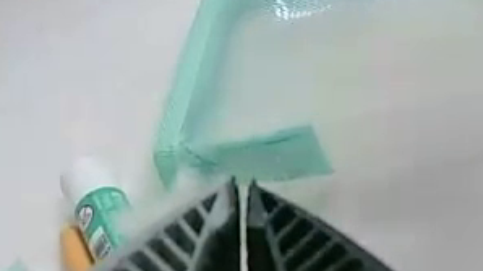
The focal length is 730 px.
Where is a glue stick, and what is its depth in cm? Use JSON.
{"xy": [91, 189], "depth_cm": 24.5}
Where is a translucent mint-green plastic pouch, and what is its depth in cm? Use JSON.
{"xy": [440, 39], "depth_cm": 27.7}
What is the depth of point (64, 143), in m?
0.297
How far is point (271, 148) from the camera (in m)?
0.256
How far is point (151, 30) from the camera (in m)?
0.340
